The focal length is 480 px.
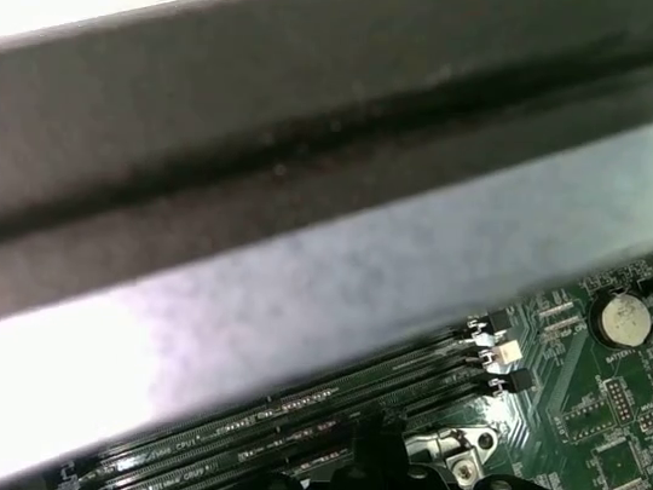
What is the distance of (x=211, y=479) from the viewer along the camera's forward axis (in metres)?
0.158

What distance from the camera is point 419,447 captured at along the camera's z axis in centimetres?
16.2

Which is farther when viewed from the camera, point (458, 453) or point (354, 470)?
point (458, 453)

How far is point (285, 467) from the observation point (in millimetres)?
160

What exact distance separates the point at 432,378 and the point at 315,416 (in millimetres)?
43

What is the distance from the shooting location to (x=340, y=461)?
16.1cm

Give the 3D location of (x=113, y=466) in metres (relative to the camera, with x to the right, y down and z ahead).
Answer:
(-0.069, 0.072, 0.156)

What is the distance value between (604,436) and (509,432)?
3.7 cm

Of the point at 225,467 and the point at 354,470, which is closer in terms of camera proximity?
the point at 354,470

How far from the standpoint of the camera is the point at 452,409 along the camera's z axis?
16.7cm

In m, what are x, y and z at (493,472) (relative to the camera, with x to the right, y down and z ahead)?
(0.060, 0.081, 0.165)

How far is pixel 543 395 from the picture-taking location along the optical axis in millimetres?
172

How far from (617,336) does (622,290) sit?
0.058 ft

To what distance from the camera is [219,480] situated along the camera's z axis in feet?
0.517

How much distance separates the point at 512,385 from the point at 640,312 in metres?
0.063

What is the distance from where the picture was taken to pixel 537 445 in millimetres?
168

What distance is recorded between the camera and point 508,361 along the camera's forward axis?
0.156 metres

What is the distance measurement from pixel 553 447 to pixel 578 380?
1.04 inches

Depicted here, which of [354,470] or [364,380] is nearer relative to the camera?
[354,470]

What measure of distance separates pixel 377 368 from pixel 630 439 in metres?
0.100

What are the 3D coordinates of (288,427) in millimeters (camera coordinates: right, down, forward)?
(-13, 62, 162)
